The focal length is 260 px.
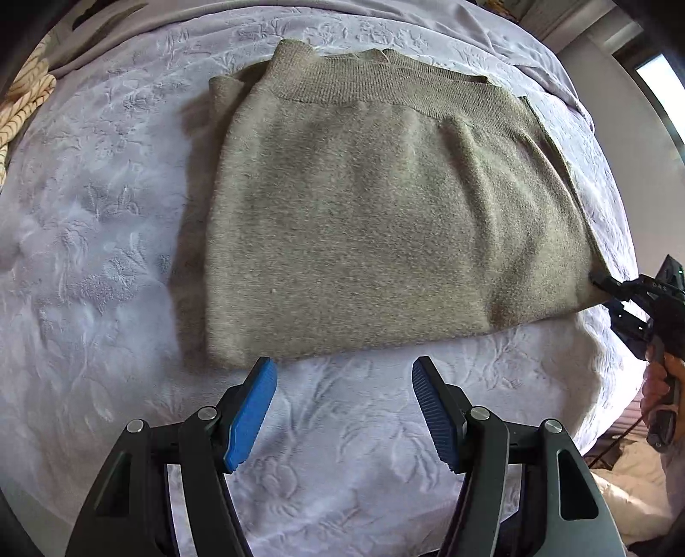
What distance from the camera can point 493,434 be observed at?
6.2 centimetres

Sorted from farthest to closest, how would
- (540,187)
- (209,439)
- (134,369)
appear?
(540,187), (134,369), (209,439)

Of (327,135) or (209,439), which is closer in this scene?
(209,439)

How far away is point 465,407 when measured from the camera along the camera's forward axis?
0.260ft

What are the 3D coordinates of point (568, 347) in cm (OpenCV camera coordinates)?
(23.1, 5.7, 19.7)

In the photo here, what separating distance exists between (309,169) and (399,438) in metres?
0.200

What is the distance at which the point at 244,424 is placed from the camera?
77 mm

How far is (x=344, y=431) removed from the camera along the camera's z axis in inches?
6.08

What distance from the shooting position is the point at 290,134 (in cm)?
17.9

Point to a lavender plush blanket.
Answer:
[86,257]

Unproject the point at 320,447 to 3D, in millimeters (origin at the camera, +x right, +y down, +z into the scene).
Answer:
(-16, 100, 149)

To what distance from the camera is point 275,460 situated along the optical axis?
0.466 ft

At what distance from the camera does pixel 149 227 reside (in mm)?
155

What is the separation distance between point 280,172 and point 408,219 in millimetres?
99

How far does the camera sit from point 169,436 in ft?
0.206

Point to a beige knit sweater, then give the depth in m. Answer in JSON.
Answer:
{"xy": [377, 223], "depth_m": 0.181}

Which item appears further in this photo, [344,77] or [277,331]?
[344,77]

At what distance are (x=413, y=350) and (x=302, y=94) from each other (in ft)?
0.754

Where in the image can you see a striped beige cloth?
(22, 103)

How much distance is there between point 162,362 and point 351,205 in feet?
0.560
